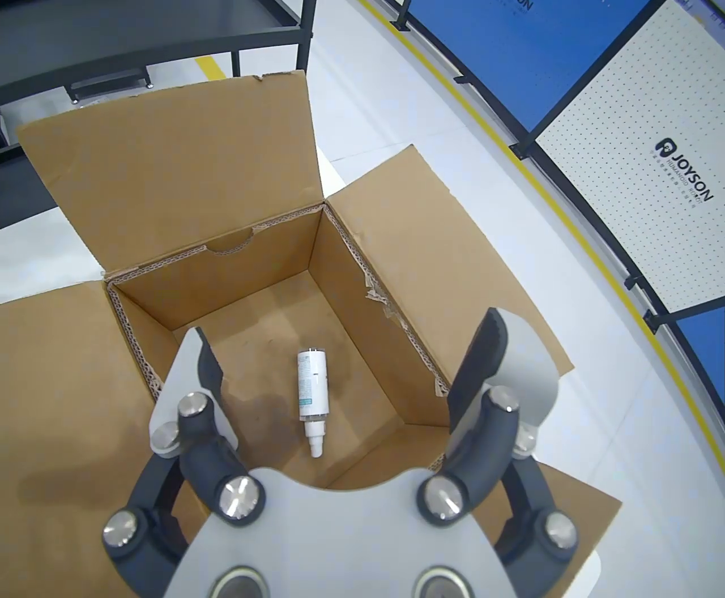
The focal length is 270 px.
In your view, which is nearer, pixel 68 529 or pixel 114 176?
pixel 68 529

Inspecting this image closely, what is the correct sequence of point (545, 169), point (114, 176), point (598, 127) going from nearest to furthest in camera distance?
point (114, 176)
point (598, 127)
point (545, 169)

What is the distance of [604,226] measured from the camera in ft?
5.657

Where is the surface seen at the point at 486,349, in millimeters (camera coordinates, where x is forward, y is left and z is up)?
(90, -44, -16)

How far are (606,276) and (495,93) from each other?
148.8 centimetres

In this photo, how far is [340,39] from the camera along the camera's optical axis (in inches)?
69.44

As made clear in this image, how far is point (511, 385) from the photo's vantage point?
0.081 metres

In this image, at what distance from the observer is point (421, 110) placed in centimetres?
171.8

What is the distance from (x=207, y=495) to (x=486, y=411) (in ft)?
0.239

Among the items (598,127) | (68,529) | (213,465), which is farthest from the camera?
(598,127)

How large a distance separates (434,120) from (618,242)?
4.832 ft

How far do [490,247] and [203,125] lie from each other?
0.963 feet

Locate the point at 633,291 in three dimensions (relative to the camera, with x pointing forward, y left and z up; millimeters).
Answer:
(1714, -1892, 76)

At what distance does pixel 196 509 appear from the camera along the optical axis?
19.2 centimetres

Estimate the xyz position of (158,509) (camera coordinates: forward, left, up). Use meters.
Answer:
(0.071, 0.053, -0.056)

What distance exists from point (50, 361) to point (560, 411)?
166.8 cm

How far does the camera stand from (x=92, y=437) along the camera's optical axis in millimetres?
178

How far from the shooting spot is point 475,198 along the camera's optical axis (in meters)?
1.577

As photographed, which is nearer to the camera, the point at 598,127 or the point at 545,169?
the point at 598,127

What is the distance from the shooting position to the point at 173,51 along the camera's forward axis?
1.338ft

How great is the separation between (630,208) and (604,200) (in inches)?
5.93

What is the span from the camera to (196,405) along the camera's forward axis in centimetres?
8.0

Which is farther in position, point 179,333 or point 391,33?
point 391,33
